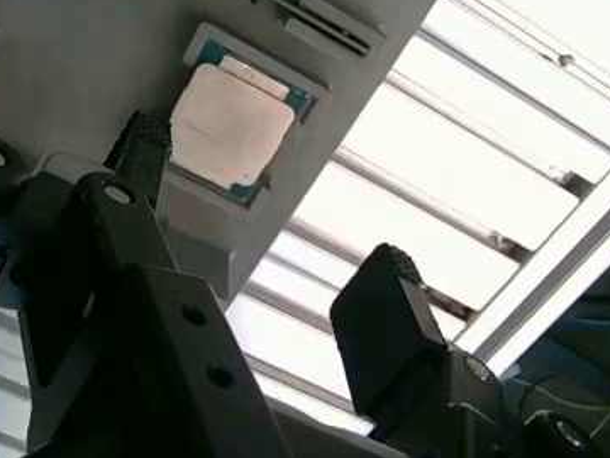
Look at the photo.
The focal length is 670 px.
Tell me the distance from the viewpoint to the point at [449, 436]. Measure in millimetres.
99
Report the depth value at the point at [375, 358]. Measure in millimetres.
137
Check whether the point at [427, 41] lies at a greater depth than the point at [509, 216]. (yes/no)
no
From the point at [385, 263], how far is the point at [268, 178]? Measure in millimetres.
140
Quick check: how far is the point at [375, 358] from the point at [427, 41]? Measure in millimetres.
173
What's the camera's distance to the point at [385, 263]? Measure in millimetres.
152
At what distance from the camera does the point at [268, 178] appear? Measure in millimetres.
285
